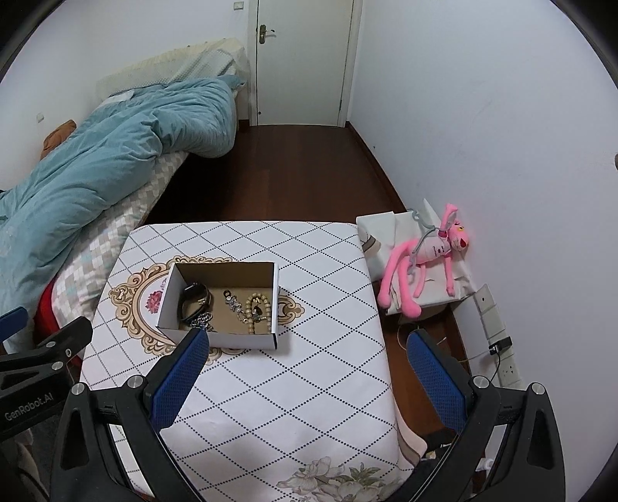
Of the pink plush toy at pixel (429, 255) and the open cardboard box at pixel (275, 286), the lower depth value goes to the open cardboard box.
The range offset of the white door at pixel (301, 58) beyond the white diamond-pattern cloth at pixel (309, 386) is 1188 mm.
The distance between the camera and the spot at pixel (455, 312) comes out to 799 mm.
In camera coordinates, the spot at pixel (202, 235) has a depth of 494 mm.
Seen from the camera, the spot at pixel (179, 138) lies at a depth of 708 mm.
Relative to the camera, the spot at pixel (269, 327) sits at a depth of 370 mm.
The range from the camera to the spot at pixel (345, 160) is 1652 mm.
